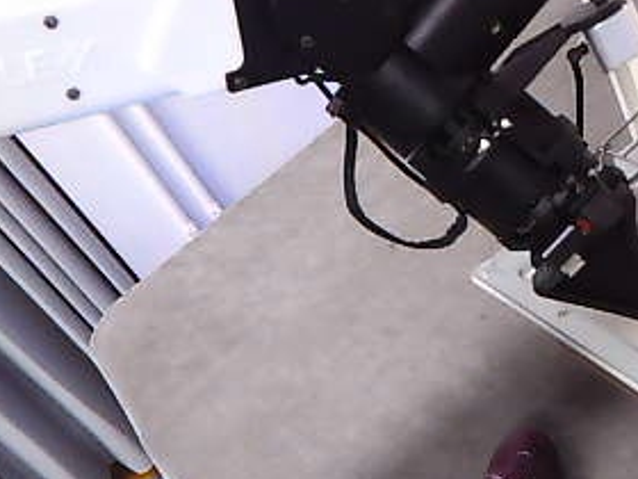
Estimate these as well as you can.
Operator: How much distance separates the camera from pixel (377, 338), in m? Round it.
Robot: About 0.76 m.
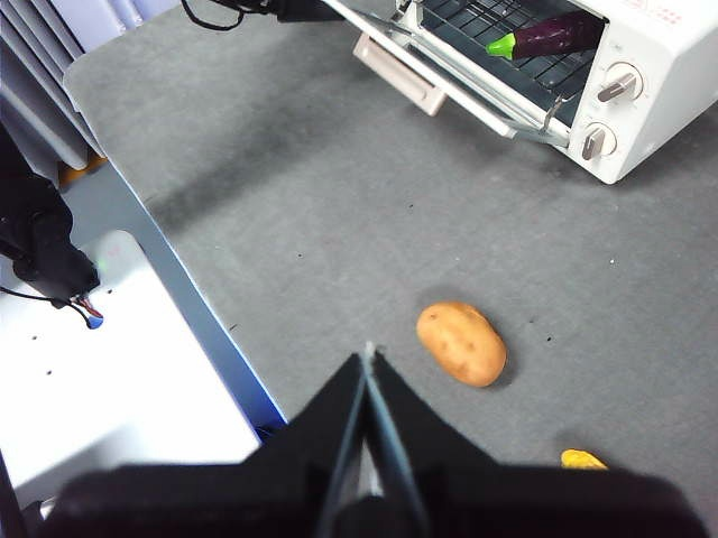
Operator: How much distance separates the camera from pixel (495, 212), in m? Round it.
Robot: About 0.58 m.
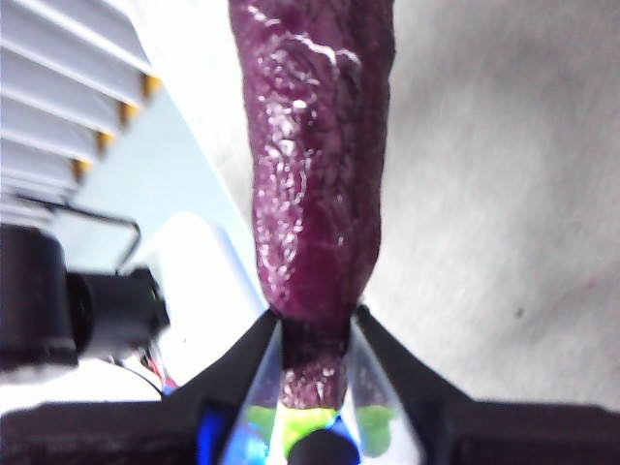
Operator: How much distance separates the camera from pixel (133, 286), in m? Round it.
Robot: About 0.31 m.
